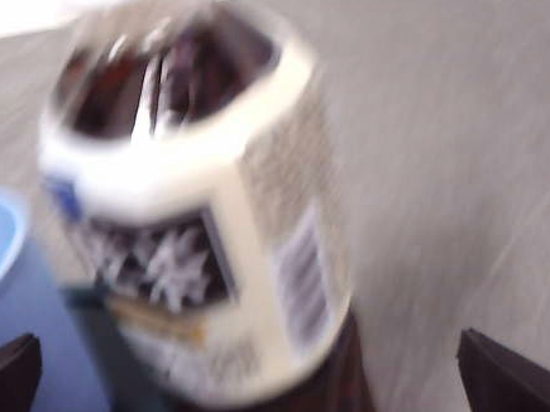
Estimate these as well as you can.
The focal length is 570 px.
How far away from the viewer does the blurred dark tea bottle at (214, 239) sit? Give it in cm.
Roughly 11.6 cm.
point (97, 4) vs point (383, 271), which is further away
Point (383, 271).
Give me the depth of point (110, 290). Give it in cm.
That's 12.8 cm.
What's the z-distance of point (300, 211) from the camera? Give it in cm.
Estimated at 12.4 cm.
